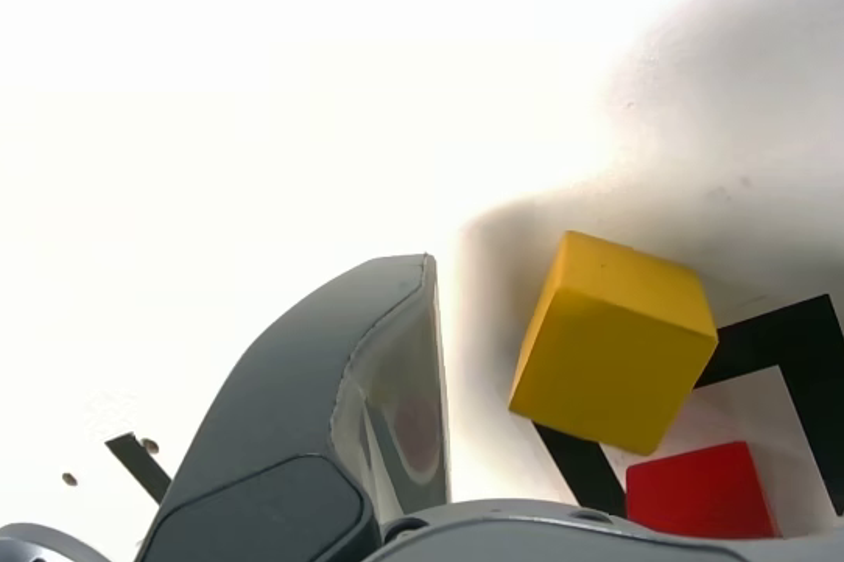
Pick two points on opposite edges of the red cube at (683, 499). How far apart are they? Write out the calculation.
True size ~ 4.0 cm
Edges: (628, 507), (762, 488)
Size in pixels = sqrt((762 - 628)**2 + (507 - 488)**2) = 135 px
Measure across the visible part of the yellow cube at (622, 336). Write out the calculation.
True size ~ 5.5 cm
Edges: (585, 439), (651, 256)
Size in pixels = sqrt((651 - 585)**2 + (439 - 256)**2) = 195 px
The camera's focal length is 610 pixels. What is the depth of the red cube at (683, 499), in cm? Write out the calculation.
Depth = focal length * true size / size in pixels = 610 * 4.0 / 135 = 18.1 cm
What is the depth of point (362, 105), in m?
0.18
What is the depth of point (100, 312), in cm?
24.1
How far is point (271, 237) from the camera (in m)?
0.20
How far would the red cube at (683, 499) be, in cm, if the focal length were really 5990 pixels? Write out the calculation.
Depth = focal length * true size / size in pixels = 5990 * 4.0 / 135 = 177.5 cm
